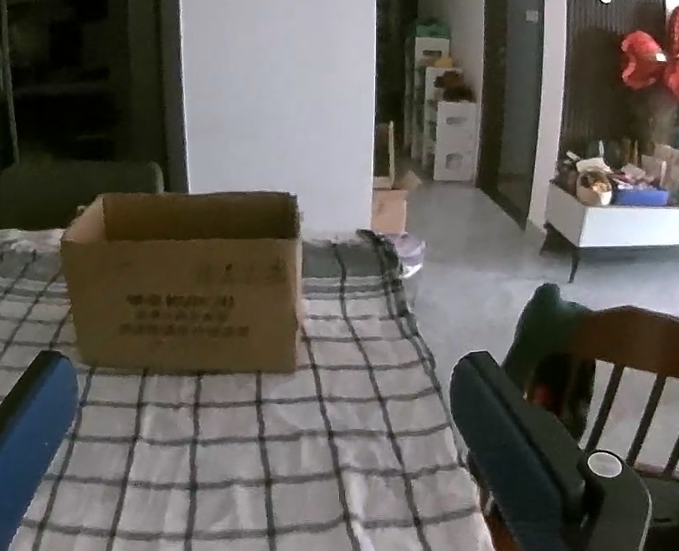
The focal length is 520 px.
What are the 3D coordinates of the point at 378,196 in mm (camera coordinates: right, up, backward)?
(161, 313, -2063)

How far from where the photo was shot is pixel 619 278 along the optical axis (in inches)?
92.63

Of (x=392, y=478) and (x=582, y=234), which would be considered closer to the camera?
(x=392, y=478)

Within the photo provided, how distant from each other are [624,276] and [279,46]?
2.014 metres

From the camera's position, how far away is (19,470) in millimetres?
79

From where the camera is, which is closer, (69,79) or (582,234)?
(69,79)

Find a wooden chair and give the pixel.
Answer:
(666,384)

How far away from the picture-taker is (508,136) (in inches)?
127.23

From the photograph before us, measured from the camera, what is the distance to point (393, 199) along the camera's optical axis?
6.881 ft

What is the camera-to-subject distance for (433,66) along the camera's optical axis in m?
3.824

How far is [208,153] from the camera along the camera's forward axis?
1.551 metres

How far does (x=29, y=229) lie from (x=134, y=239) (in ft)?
1.475

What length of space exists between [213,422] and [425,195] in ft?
10.268

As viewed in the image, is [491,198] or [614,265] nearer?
[614,265]

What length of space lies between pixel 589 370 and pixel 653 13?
254.5cm

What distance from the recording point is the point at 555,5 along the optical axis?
7.239ft

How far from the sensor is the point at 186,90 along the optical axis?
4.775 feet

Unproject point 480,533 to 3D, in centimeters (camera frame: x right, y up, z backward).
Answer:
(11.1, -19.5, -34.5)
